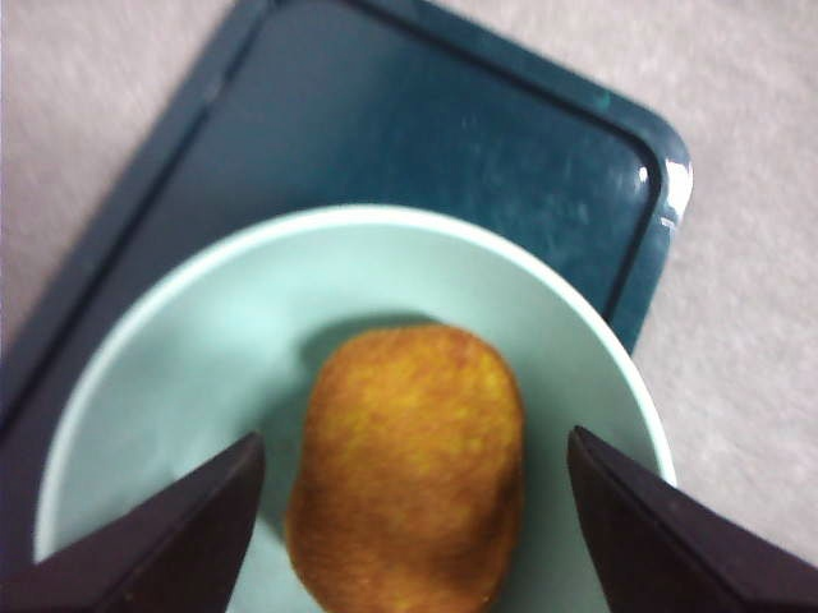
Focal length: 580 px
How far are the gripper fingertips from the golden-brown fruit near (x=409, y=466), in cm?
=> 1.2 centimetres.
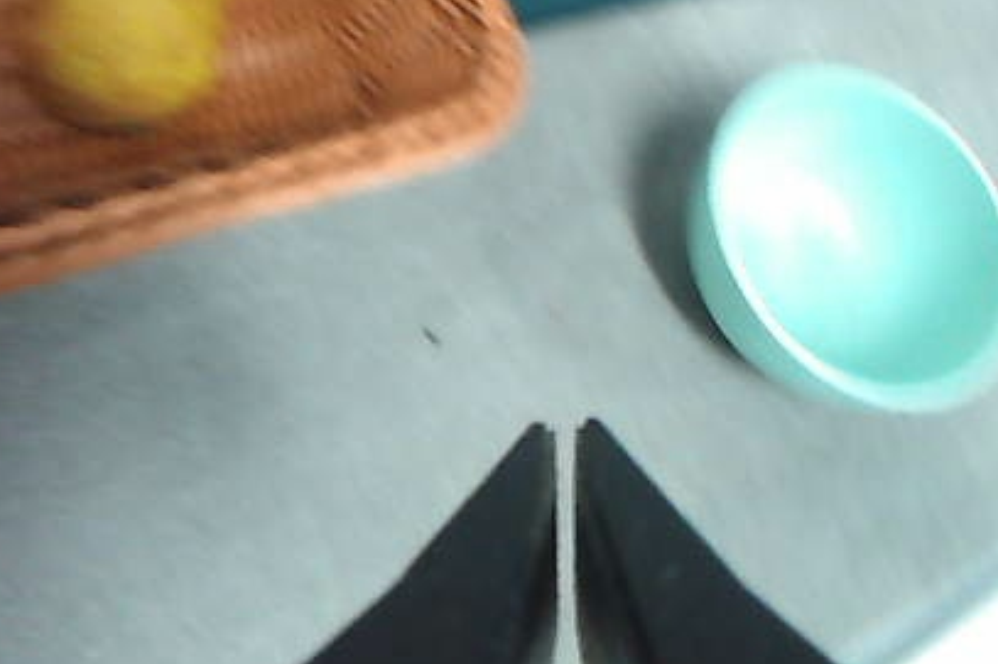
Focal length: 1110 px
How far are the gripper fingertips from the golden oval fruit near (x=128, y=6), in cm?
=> 23.0 centimetres.
